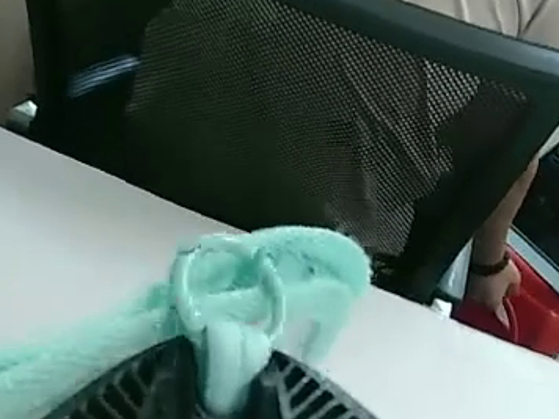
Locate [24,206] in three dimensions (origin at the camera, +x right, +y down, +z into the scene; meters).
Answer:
(-0.173, -0.002, 0.473)

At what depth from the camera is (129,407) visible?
0.364ft

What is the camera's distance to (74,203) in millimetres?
495

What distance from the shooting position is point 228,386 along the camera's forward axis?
131 millimetres

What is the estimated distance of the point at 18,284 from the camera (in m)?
0.41

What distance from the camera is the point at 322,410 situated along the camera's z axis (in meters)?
0.11

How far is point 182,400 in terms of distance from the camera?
128mm

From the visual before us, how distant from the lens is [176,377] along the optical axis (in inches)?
4.94

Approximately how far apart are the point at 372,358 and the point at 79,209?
22.7 centimetres

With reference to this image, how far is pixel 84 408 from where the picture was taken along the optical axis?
10.8 centimetres

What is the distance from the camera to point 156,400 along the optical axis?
0.12m

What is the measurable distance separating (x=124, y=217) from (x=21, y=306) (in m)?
0.12

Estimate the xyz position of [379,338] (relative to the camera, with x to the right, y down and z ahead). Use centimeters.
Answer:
(6.9, 8.9, 49.1)

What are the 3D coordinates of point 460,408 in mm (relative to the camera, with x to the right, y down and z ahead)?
(118, 130, 463)

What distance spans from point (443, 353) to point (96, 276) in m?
0.25
